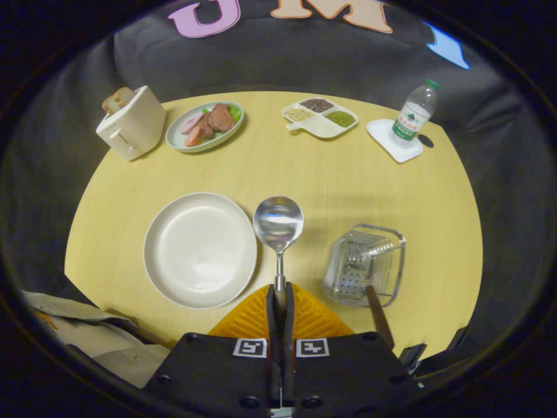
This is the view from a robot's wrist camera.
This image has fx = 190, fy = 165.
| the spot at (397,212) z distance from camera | 31 centimeters |
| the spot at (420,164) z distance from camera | 35 centimeters |
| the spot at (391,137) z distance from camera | 36 centimeters |
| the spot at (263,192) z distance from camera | 34 centimeters |
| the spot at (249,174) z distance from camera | 36 centimeters |
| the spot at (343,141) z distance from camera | 38 centimeters |
